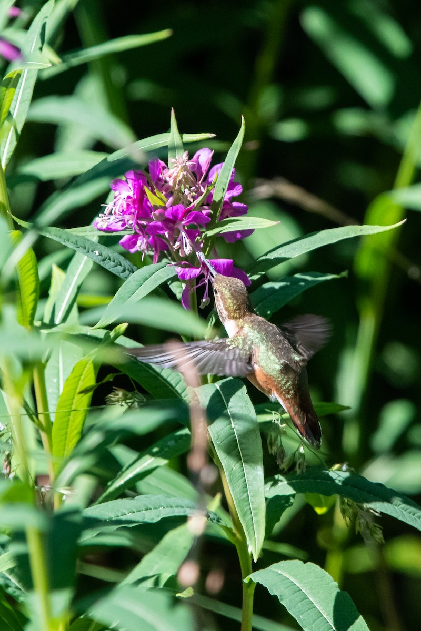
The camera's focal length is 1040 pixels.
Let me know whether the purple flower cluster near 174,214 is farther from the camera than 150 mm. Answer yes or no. yes
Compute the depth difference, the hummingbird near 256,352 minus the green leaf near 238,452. 70 mm
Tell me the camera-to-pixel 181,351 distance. 365 mm
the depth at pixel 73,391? 378 mm
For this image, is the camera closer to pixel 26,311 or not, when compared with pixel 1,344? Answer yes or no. no
